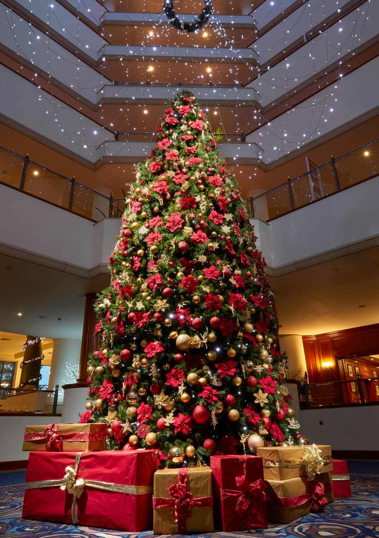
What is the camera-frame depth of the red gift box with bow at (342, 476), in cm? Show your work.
Opposite edges: (338, 459), (342, 497)
Actual span across the view ≈ 26.3 cm
Apparent span = √((342 - 338)² + (497 - 459)²) = 38 px
Focal length ≈ 360 px
Depth = focal length · actual span / apparent span = 360 · 26.3 / 38 = 249.2 cm
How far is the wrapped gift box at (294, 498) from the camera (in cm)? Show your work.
Opposite edges: (266, 502), (334, 495)
Actual span across the view ≈ 36.1 cm
Apparent span = √((334 - 266)² + (502 - 495)²) = 68 px
Depth = focal length · actual span / apparent span = 360 · 36.1 / 68 = 191.1 cm
